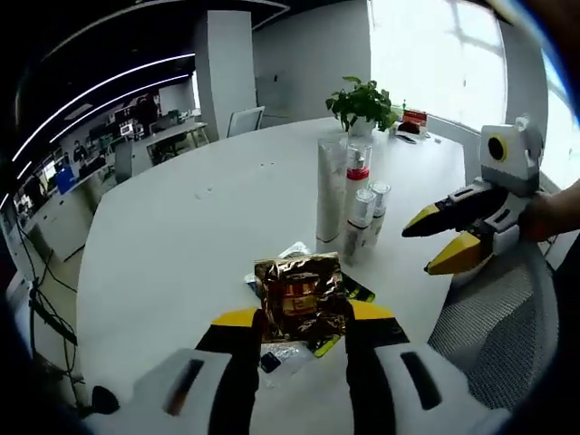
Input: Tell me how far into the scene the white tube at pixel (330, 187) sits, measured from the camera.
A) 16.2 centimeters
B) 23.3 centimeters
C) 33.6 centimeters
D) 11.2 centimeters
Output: B
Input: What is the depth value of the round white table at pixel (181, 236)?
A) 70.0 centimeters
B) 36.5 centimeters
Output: B
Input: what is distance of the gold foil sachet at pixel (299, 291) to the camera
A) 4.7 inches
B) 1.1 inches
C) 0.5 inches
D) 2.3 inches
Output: A
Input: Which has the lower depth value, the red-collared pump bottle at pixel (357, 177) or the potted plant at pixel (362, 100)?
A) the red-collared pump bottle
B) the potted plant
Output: A
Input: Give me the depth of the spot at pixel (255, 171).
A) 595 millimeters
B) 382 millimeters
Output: A
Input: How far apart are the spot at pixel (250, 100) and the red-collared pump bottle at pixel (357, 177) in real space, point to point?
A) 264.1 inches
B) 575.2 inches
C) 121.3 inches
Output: C
